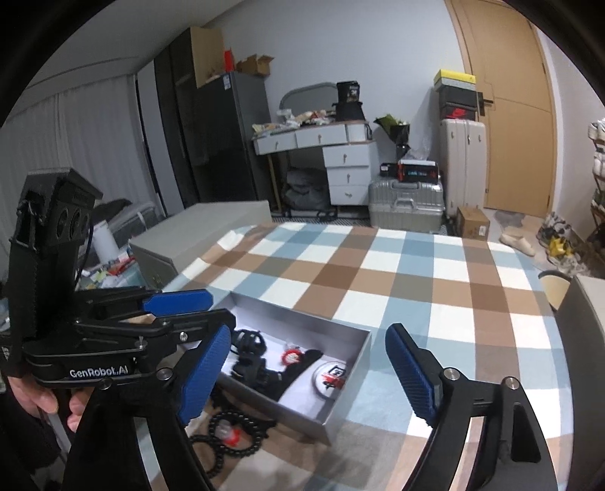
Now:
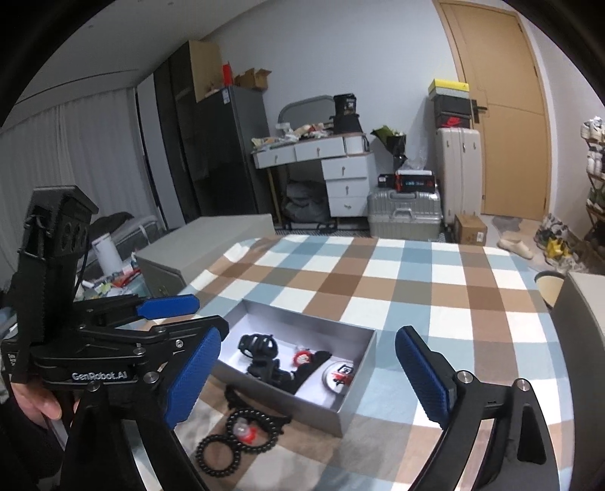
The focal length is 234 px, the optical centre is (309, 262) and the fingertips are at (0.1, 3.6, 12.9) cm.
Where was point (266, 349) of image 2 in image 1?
[253, 346]
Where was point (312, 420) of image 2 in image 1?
[298, 425]
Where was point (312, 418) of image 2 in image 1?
[299, 423]
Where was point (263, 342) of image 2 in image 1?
[250, 338]
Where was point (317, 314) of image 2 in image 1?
[310, 310]
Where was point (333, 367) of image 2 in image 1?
[324, 368]
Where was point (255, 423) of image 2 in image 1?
[239, 426]
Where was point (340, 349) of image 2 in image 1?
[332, 348]
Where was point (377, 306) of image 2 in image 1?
[374, 301]
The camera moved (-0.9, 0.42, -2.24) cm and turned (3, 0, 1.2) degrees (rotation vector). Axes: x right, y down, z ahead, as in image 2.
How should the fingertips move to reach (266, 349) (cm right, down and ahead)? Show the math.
Match in image 1: (253, 346)
Lens distortion: too large to triangulate
Estimated depth ≈ 24.6 cm
Right of the camera ≈ -4.8 cm
Down from the camera ≈ 9.7 cm
From the fingertips = (right, down, depth) - fingertips = (-4.8, 9.7, 24.6) - (0.1, 3.6, 12.9) = (-4.9, 6.1, 11.7) cm
Between the fingers? no
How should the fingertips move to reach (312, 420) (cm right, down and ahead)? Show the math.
Match in image 1: (298, 425)
Lens distortion: too large to triangulate
Estimated depth ≈ 17.5 cm
Right of the camera ≈ 0.3 cm
Down from the camera ≈ 14.1 cm
From the fingertips = (right, down, depth) - fingertips = (0.3, 14.1, 17.5) - (0.1, 3.6, 12.9) = (0.2, 10.5, 4.6) cm
Between the fingers? no
